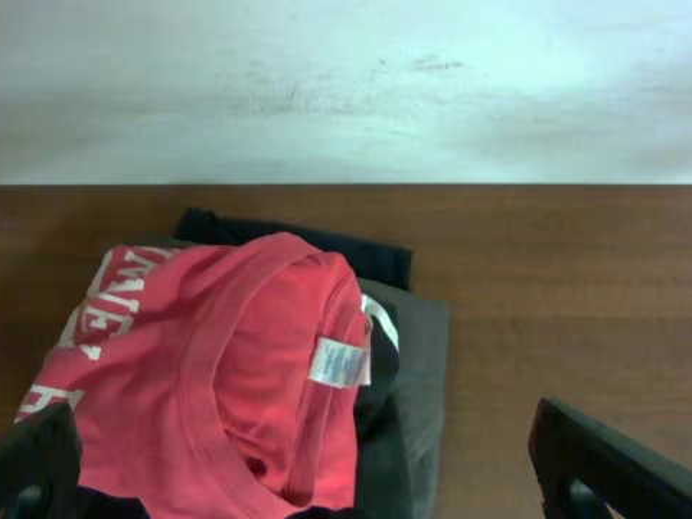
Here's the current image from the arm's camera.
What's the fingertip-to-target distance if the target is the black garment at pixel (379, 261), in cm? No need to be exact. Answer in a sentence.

I estimate 37 cm.

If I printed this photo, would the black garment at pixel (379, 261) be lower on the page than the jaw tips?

No.

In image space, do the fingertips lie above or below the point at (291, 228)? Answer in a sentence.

The fingertips appear below the point at (291, 228) in the shot.

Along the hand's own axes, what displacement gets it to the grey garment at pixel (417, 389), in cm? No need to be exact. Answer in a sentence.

It's 9 cm right, 18 cm down and 21 cm forward in the gripper's frame.

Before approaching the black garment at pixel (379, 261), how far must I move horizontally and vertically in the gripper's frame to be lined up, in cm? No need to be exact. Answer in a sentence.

You'd move 7 cm right and 13 cm down.

